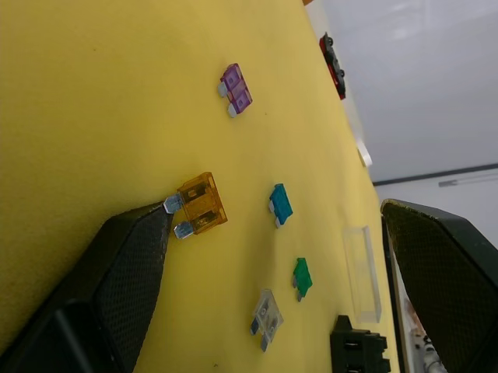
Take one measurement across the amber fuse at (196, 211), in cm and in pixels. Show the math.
True size ≈ 1.6 cm
Endpoints: (184, 183), (205, 231)
Apparent size = √((205 - 184)² + (231 - 183)²) = 52 px
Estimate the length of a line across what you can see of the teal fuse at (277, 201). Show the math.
True size ≈ 2.0 cm
Endpoints: (273, 188), (285, 222)
Apparent size = √((285 - 273)² + (222 - 188)²) = 36 px
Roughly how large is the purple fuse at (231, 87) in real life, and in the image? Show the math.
True size ≈ 1.9 cm
Endpoints: (225, 70), (242, 112)
Apparent size = √((242 - 225)² + (112 - 70)²) = 45 px
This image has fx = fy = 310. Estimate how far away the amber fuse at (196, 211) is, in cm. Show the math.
Distance = focal length × true size / apparent size = 310 × 1.6 / 52 = 9.5 cm
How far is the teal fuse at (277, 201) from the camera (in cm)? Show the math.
Distance = focal length × true size / apparent size = 310 × 2.0 / 36 = 17.2 cm
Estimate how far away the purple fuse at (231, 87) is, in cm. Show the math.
Distance = focal length × true size / apparent size = 310 × 1.9 / 45 = 13.1 cm
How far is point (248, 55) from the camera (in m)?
0.167
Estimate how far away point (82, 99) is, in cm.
7.2
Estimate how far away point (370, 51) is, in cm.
85.6
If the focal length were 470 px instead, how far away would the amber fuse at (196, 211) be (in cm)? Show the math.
Distance = focal length × true size / apparent size = 470 × 1.6 / 52 = 14.5 cm
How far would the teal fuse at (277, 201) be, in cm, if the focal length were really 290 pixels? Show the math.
Distance = focal length × true size / apparent size = 290 × 2.0 / 36 = 16.1 cm
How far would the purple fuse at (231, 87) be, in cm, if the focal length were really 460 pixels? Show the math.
Distance = focal length × true size / apparent size = 460 × 1.9 / 45 = 19.4 cm
